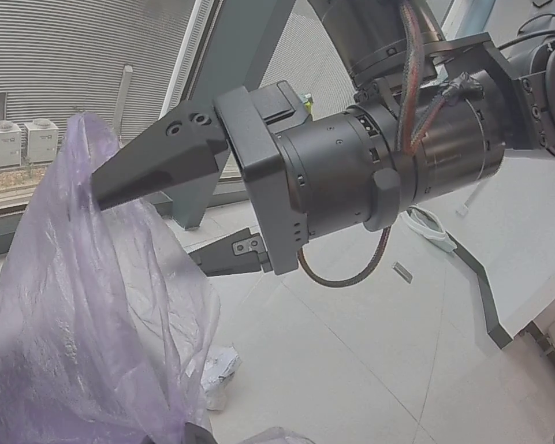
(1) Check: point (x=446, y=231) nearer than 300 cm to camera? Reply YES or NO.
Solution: YES
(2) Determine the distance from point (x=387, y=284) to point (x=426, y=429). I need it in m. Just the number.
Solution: 0.640
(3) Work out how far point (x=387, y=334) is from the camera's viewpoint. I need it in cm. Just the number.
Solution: 98.6
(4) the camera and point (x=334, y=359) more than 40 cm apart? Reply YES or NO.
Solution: YES
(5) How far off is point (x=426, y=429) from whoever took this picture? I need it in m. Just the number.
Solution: 0.718
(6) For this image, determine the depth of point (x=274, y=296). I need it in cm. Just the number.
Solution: 82.0
